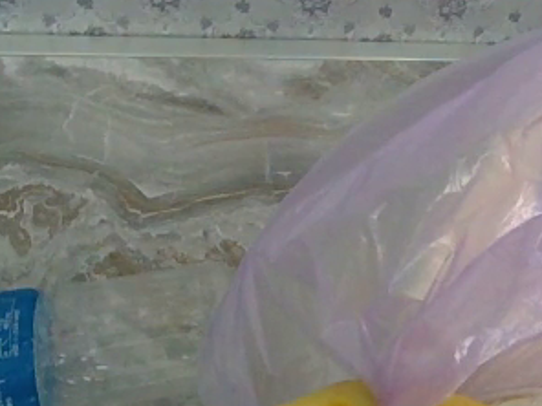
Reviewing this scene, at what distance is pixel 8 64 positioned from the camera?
0.522 metres

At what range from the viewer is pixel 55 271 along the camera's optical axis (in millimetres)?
436

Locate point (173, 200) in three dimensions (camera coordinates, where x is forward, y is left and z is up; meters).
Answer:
(0.471, 0.061, 0.002)

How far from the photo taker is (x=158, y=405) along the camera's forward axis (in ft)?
1.307

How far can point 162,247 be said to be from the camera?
1.480ft

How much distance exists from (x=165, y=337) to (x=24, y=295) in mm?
86

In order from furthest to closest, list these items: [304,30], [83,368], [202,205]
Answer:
1. [304,30]
2. [202,205]
3. [83,368]

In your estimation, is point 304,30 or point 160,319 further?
point 304,30

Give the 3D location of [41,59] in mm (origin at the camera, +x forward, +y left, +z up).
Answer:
(528, 162, 103)

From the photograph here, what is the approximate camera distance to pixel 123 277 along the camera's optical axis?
43.8cm

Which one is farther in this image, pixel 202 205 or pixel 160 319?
pixel 202 205

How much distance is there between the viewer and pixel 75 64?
0.528 metres

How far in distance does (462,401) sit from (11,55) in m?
0.506

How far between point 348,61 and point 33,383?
330 mm

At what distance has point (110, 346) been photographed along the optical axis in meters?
0.414

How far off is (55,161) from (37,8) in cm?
13.8

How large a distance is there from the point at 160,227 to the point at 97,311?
64mm

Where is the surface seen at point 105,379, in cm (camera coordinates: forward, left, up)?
(40.4, 8.7, -9.3)

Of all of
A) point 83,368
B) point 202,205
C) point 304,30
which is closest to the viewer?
point 83,368

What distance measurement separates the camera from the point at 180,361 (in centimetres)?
41.2

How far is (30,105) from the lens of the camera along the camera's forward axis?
1.650 ft

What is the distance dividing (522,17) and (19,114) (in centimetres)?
40.6
